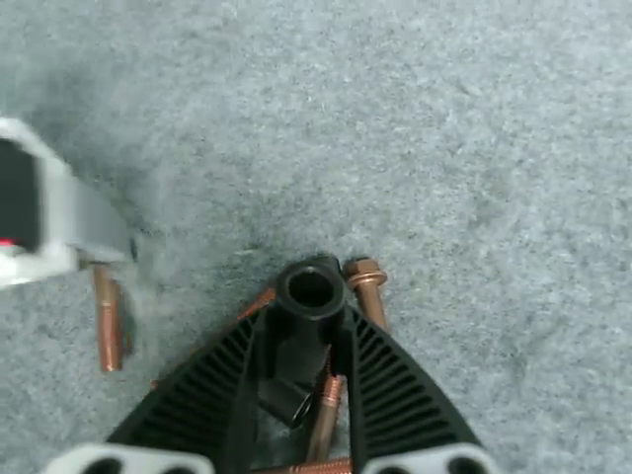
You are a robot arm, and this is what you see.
how far apart the sleeve at (x=311, y=288) and the point at (x=254, y=99)
In inches, please.
7.4 inches
how far apart the point at (x=503, y=382) and the point at (x=31, y=422)
In inches, please.
8.1 inches
how far apart the point at (x=419, y=433) and the point at (x=190, y=72)
In inches, please.
11.2 inches
how far apart the point at (x=124, y=307) and the point at (x=253, y=294)
In inches, please.
2.5 inches
how far away is the point at (x=253, y=294) from the camera in this shot
In inches, please.
8.5 inches
The sleeve at (x=311, y=288) or the point at (x=124, y=307): which one is farther away from the camera?
the point at (x=124, y=307)
